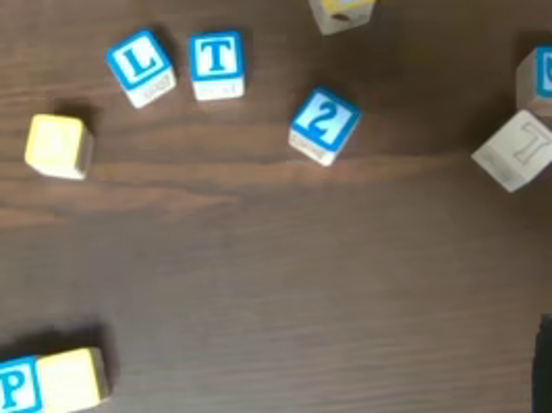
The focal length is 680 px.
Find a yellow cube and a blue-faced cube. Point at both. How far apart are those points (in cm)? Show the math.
Yellow cube: pixel (73, 387), depth ≈ 36.0 cm
Blue-faced cube: pixel (326, 117), depth ≈ 37.7 cm
Offset across the image ≈ 20.2 cm
Depth offset = 37.7 − 36.0 = 1.7 cm
Total distance = √(offset across the image² + depth offset²) = √(20.2² + 1.7²) = 20.3 cm
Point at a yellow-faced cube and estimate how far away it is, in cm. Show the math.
Position in the image: (59, 146)
Edges: (27, 141), (91, 152)
Apparent size = √((91 − 27)² + (152 − 141)²) = 65 px
Real size ≈ 3.7 cm
Distance = focal length × real size / apparent size = 680 × 3.7 / 65 = 38.7 cm
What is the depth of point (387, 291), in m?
0.38
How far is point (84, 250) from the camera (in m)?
0.41
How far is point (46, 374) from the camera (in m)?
0.36
